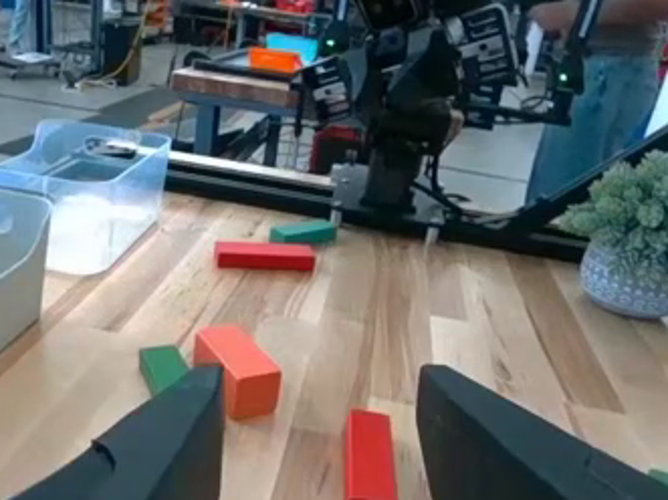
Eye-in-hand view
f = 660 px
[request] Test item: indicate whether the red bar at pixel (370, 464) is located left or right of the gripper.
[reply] right
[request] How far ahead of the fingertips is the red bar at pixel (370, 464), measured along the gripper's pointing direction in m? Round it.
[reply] 0.19
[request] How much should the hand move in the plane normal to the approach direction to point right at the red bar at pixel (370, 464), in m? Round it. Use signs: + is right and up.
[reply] (0.04, -0.15)
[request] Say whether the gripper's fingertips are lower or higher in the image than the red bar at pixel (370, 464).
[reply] higher
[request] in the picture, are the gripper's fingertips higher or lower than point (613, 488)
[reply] higher
